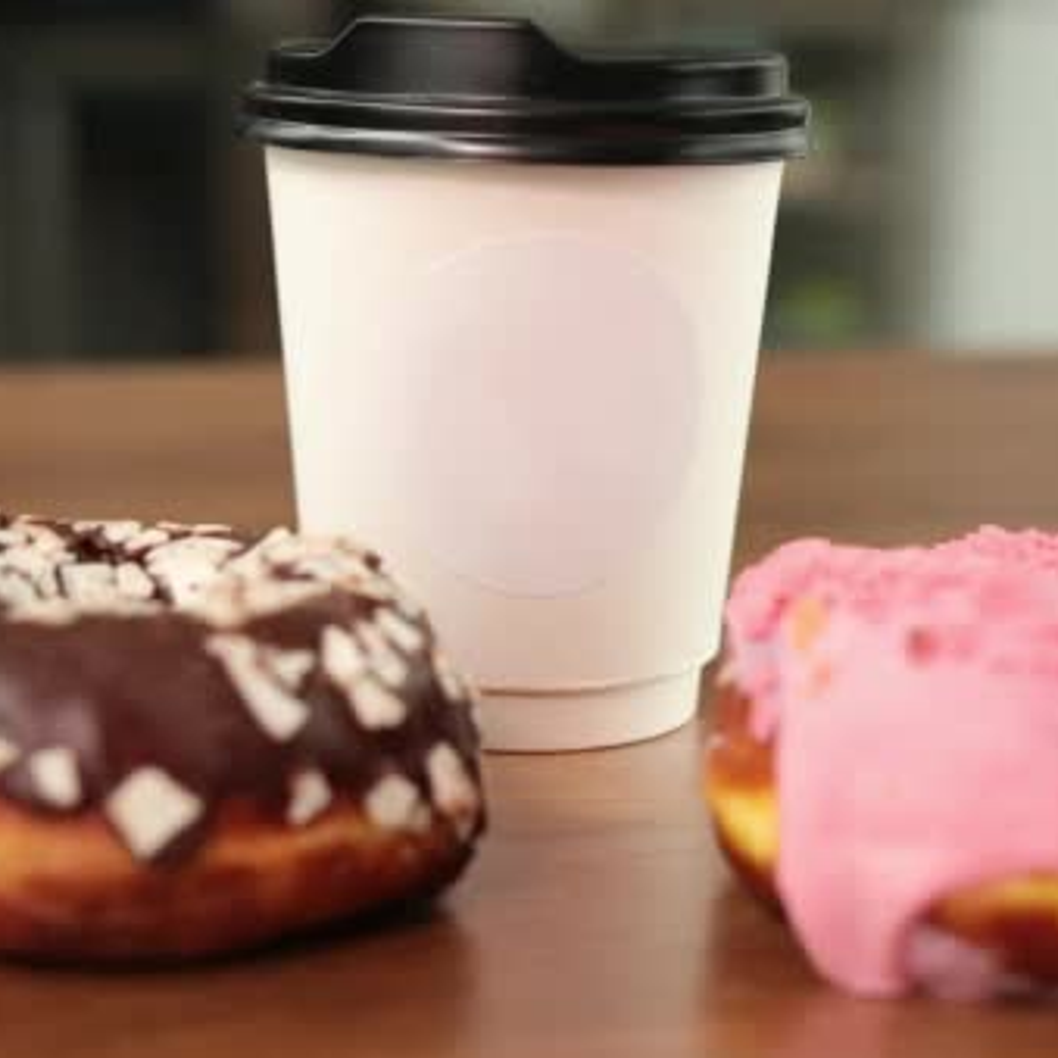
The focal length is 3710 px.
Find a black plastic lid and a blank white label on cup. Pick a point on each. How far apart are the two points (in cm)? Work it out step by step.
Black plastic lid: at (522, 98), depth ≈ 55.5 cm
Blank white label on cup: at (535, 410), depth ≈ 57.5 cm
Gap across the image ≈ 4.6 cm
Depth gap = 57.5 - 55.5 = 2.0 cm
Distance = √(gap across the image² + depth gap²) = √(4.6² + 2.0²) = 5.0 cm
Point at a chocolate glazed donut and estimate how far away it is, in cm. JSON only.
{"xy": [101, 734], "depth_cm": 48.3}
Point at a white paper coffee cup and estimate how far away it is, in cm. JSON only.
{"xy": [525, 376], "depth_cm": 57.3}
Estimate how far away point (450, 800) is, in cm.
50.9
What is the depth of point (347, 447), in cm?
58.6
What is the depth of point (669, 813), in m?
0.56
